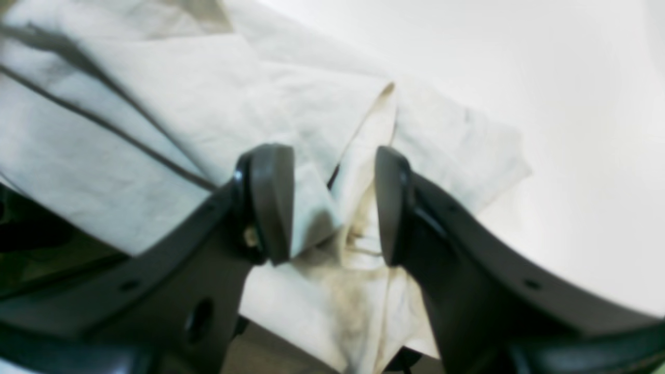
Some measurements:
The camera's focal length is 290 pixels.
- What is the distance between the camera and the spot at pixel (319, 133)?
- approximately 16.9 cm
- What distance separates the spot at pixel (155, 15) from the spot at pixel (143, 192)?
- approximately 10.7 cm
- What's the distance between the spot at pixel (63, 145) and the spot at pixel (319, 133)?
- approximately 15.9 cm
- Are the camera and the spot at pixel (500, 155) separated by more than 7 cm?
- yes
